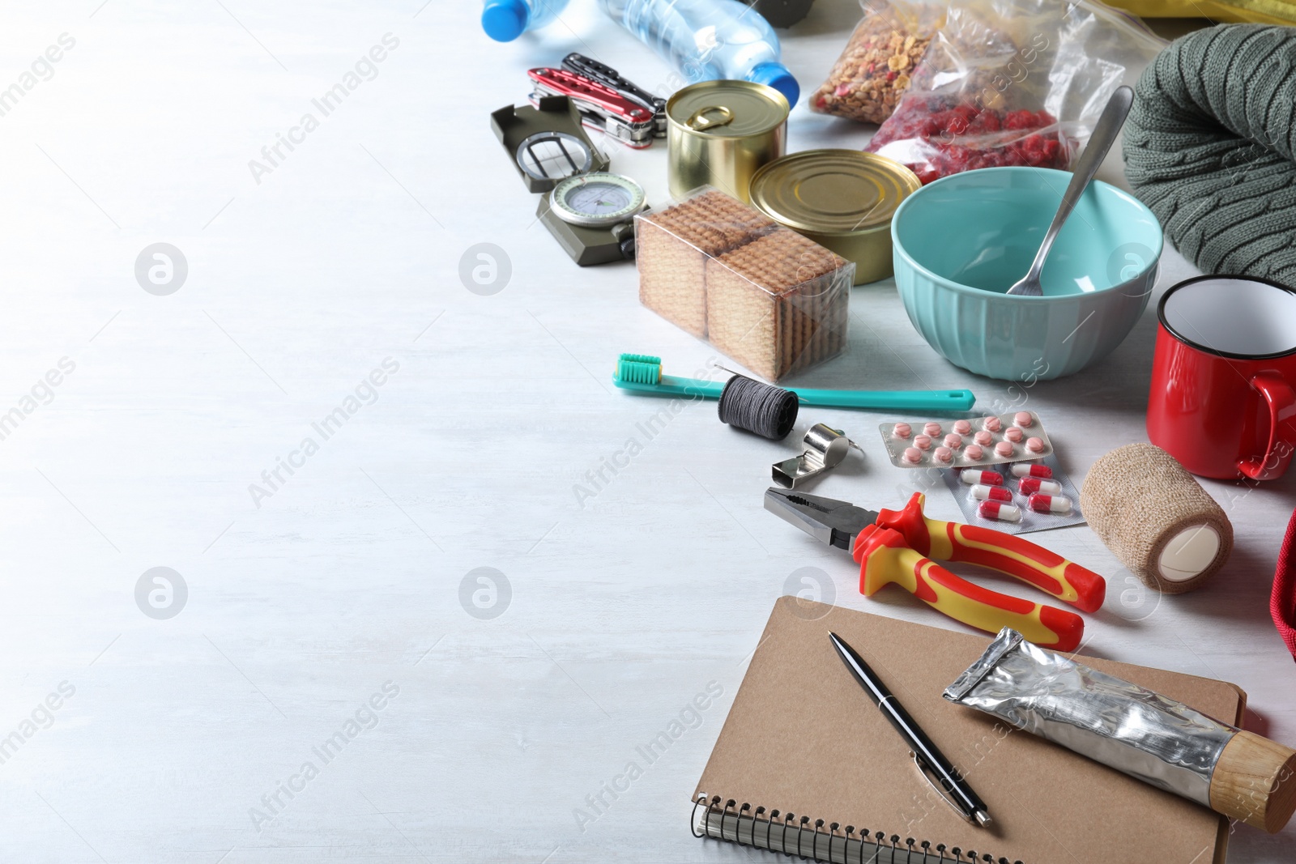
<question>How far from the silver foil tube seen at (1095, 715) is the wafer biscuit pack seen at (744, 283)? Tell me briefly.</question>
<answer>Looks like 29.9 centimeters.</answer>
<question>I'm curious how long the teal toothbrush is. Tell me briefly.</question>
<answer>I'd guess 18.8 centimeters.</answer>
<question>width of the wafer biscuit pack seen at (744, 283)? Tell me briefly.</question>
<answer>Probably around 7.2 centimeters.</answer>
